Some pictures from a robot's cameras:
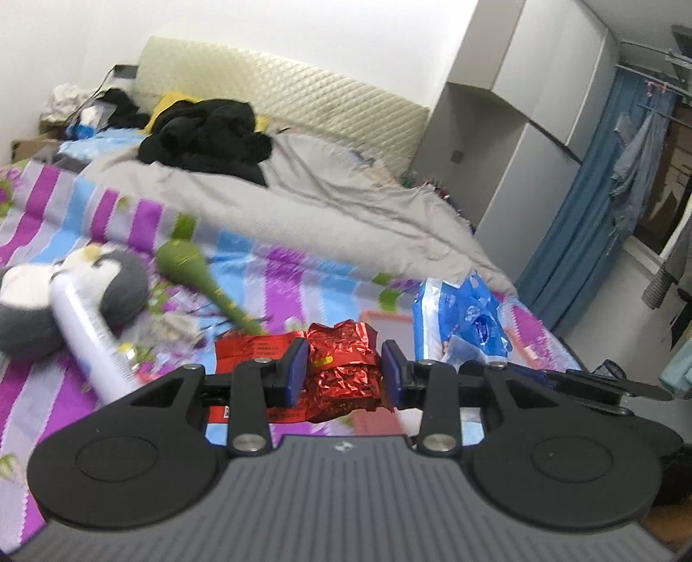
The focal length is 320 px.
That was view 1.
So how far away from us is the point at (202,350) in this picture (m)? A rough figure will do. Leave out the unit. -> 0.48
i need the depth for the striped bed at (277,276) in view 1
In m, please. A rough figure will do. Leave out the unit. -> 0.69
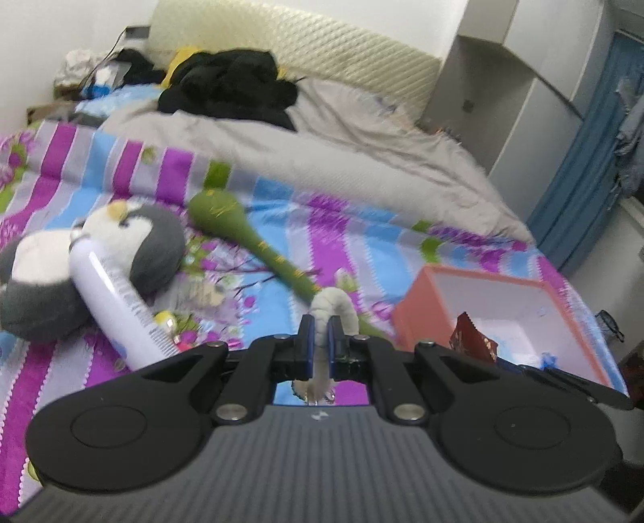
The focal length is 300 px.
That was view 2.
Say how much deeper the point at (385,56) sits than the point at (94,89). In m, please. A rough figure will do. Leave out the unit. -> 0.54
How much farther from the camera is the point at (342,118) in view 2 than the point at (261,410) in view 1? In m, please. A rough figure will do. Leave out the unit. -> 0.90
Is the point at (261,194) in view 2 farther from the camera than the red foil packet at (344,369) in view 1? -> yes
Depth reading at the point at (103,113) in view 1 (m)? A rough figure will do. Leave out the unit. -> 1.22
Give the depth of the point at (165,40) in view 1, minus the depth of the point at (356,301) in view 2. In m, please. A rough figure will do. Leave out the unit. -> 0.84
